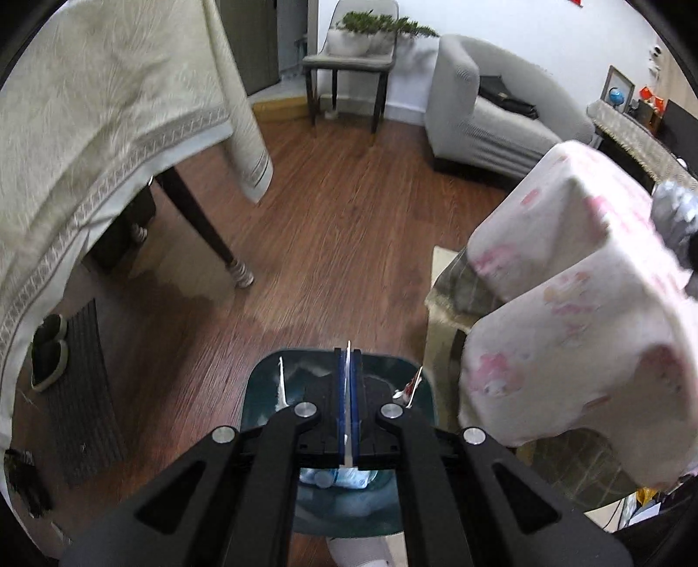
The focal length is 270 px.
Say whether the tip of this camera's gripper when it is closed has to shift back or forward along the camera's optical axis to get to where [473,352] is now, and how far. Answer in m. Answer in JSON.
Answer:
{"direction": "forward", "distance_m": 0.136}

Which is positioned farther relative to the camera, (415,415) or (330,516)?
(330,516)

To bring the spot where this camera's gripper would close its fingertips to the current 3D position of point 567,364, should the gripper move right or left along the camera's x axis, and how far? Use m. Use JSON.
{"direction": "right", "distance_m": 0.176}

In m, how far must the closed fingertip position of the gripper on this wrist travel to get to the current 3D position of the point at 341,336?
0.51

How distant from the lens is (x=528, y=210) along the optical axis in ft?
0.74

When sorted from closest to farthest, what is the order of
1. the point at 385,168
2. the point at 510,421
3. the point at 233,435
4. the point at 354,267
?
the point at 233,435, the point at 510,421, the point at 354,267, the point at 385,168

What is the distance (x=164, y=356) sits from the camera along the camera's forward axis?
1.858 ft

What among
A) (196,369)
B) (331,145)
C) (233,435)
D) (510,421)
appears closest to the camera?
(233,435)

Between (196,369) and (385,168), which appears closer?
(196,369)

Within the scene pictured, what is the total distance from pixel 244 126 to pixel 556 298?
0.46m

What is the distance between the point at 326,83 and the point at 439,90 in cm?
83.0

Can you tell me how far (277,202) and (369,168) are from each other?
1.396ft

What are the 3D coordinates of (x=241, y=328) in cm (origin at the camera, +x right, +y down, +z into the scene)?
(-26.3, 9.8, 62.9)

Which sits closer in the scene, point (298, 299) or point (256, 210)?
point (298, 299)

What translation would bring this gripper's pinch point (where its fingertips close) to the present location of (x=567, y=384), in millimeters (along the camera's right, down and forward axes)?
(176, 41, 20)

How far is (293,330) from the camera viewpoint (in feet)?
2.09

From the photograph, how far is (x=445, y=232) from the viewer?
2.793ft

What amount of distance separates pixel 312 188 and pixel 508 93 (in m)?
1.08

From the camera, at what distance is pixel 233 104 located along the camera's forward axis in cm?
30.0

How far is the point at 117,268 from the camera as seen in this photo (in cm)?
71.1

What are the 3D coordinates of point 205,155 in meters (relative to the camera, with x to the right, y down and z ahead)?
(-0.744, -0.705, 1.134)

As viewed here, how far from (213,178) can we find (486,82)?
137.2 cm

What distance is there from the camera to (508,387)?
21.2 cm

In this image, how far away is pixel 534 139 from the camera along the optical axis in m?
0.76

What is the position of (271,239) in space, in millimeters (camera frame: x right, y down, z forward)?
(-234, -156, 796)

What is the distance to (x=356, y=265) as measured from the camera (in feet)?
2.47

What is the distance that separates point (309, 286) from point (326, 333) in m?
0.14
